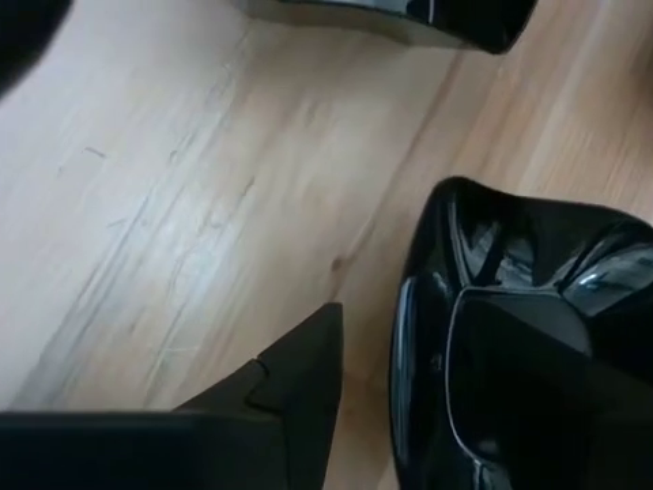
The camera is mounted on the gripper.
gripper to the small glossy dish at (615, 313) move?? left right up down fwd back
2.0 inches to the right, 0.1 inches up and 0.0 inches back in the gripper frame.

